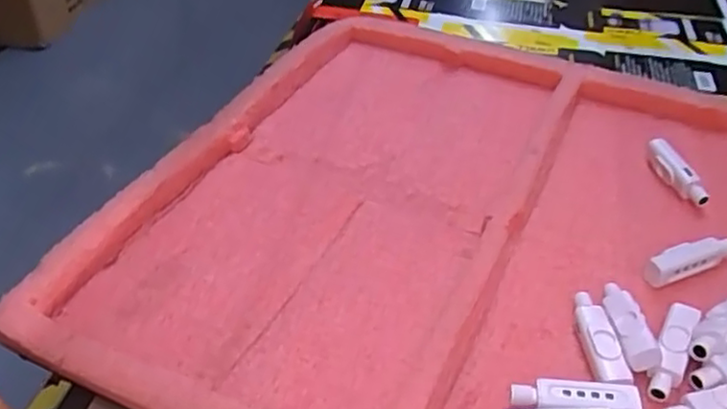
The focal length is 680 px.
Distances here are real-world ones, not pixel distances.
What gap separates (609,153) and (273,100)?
23.6 centimetres

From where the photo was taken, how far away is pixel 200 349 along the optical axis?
335 millimetres

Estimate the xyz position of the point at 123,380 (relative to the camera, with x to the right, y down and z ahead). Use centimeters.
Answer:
(-10.4, 7.6, 29.9)

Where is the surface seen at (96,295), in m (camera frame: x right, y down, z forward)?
(-0.140, 0.048, 0.363)

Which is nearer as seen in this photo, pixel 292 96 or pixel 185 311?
pixel 185 311

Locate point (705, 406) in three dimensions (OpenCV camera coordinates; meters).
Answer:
(0.151, 0.089, 0.299)

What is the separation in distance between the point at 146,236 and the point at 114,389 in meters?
0.113

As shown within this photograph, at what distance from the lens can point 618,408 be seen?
0.294m

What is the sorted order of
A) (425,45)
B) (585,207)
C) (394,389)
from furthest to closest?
(425,45), (585,207), (394,389)

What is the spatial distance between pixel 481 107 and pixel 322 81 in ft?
0.411

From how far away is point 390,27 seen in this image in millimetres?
579

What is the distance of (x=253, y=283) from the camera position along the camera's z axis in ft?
1.203

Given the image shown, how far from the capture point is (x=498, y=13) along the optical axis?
69.0 centimetres

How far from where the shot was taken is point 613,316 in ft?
1.099

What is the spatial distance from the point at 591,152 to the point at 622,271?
0.112 m

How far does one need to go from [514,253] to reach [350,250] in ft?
0.312

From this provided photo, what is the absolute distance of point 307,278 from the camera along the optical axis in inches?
14.54

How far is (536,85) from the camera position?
1.715ft

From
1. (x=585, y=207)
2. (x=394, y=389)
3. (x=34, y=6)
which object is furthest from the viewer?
(x=34, y=6)

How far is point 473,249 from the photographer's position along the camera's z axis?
0.382m

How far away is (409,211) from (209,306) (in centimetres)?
13.4

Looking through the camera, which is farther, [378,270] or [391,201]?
[391,201]

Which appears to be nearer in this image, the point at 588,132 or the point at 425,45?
the point at 588,132
